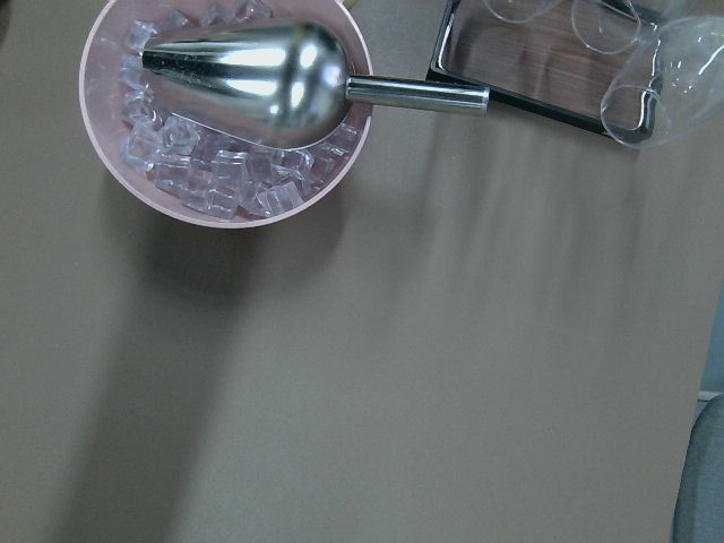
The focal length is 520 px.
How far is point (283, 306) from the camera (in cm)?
44.1
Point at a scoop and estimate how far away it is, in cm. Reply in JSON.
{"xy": [275, 84], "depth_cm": 34.4}
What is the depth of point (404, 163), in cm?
46.3
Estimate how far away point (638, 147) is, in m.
0.451
